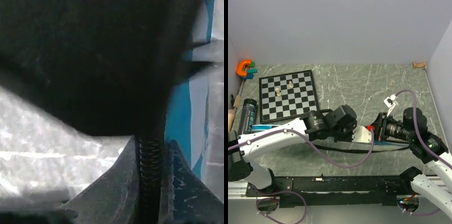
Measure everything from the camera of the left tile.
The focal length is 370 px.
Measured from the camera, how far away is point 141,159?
11.3 centimetres

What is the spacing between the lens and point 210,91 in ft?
1.035

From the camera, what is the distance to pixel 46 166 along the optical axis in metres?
0.443

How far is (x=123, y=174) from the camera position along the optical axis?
10.4 centimetres

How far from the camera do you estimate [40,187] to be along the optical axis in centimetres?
45.9

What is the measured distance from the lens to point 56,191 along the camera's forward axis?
0.449 metres
